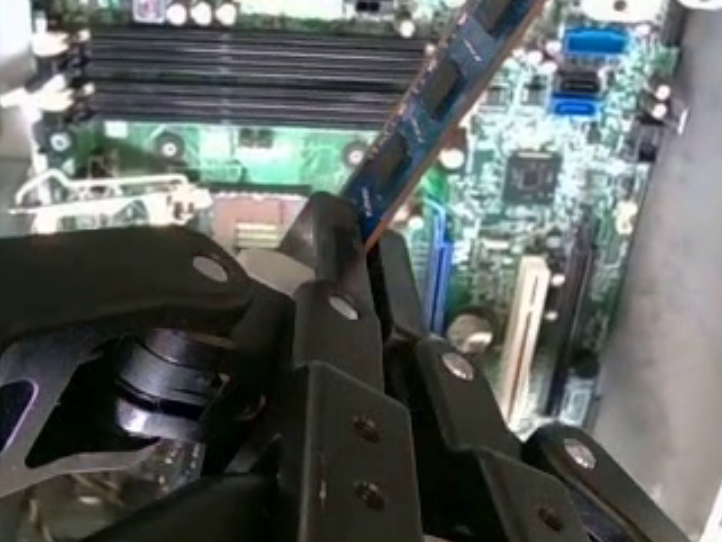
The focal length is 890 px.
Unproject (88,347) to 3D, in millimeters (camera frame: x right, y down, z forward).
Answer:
(-29, 8, 94)

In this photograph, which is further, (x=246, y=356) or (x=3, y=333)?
(x=246, y=356)

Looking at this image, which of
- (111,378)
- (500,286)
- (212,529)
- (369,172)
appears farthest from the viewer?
(500,286)

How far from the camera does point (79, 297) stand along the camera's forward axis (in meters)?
0.093

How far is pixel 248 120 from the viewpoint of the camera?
1.126ft

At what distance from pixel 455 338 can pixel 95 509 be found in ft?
0.576

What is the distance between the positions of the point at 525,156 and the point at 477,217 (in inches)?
1.27

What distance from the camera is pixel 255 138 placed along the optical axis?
1.157ft

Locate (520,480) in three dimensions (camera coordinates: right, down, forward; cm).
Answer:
(1.7, 2.3, 9.7)

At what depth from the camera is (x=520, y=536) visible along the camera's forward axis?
0.087 m

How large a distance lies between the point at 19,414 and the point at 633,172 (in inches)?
12.56

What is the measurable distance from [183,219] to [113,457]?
10.50 inches

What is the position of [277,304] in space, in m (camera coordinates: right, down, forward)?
(-0.011, 0.005, 0.120)

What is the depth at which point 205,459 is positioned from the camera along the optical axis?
109mm

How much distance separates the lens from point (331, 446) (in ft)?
0.284

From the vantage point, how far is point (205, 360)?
0.359ft

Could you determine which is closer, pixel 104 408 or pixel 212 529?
pixel 212 529

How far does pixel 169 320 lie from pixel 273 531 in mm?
33

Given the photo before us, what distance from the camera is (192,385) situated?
107 millimetres

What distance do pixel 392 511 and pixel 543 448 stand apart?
0.129 feet

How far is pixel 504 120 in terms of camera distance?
355 mm

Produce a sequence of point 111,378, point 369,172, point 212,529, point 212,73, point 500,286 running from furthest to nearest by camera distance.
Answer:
point 500,286 → point 212,73 → point 369,172 → point 111,378 → point 212,529

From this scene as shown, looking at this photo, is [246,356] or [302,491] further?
[246,356]
